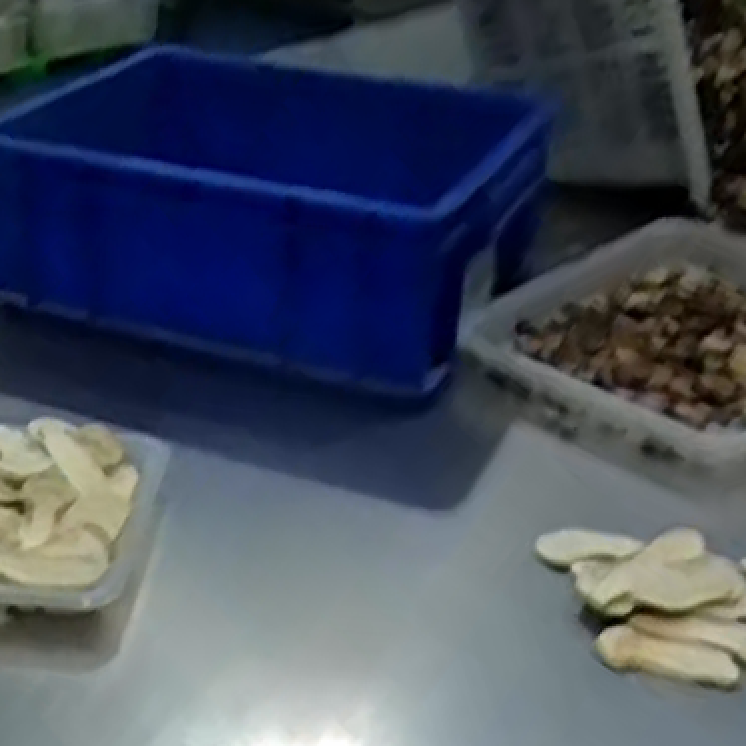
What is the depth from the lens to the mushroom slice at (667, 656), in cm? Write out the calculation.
Edge pixels: (594, 644), (740, 668)
True size across the line of sight ≈ 6.6 cm
Size in pixels = √((740 - 594)² + (668 - 644)²) = 148 px
Focal length ≈ 1230 px
Distance = focal length · true size / size in pixels = 1230 · 6.6 / 148 = 54.9 cm
